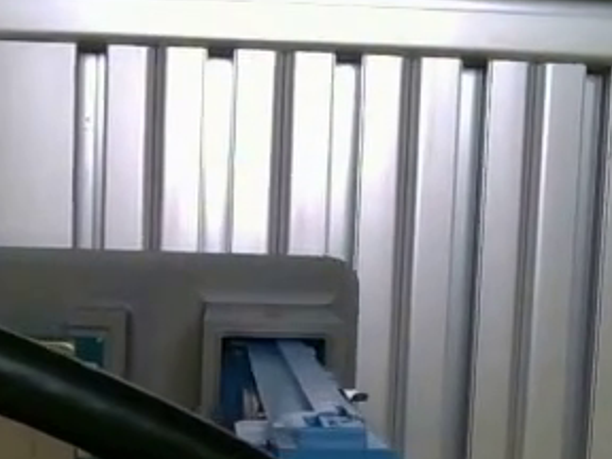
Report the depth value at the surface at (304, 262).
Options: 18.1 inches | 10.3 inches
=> 10.3 inches
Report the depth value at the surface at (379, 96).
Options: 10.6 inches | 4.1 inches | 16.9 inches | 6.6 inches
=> 10.6 inches
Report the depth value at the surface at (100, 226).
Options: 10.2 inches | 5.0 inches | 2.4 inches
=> 10.2 inches
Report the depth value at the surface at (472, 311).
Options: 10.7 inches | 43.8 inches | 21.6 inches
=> 10.7 inches
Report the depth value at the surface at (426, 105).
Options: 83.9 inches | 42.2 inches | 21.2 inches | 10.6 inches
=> 10.6 inches
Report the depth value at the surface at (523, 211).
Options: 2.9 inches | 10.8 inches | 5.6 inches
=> 10.8 inches
